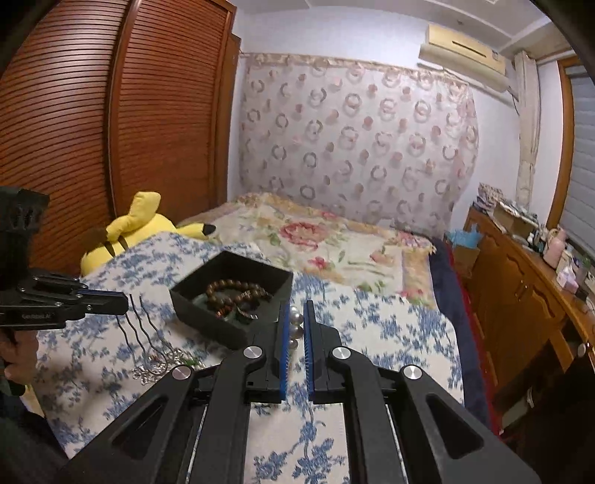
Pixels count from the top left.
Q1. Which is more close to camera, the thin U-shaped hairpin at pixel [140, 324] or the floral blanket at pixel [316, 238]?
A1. Looks like the thin U-shaped hairpin.

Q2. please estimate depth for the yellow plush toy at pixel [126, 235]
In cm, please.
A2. It's roughly 62.4 cm from the lens.

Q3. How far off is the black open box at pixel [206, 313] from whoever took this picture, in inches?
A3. Its depth is about 9.7 in.

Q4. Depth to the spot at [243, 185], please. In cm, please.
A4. Around 238.4 cm.

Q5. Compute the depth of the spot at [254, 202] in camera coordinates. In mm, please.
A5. The spot at [254, 202] sits about 1444 mm away.

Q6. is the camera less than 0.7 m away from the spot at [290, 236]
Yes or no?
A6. no

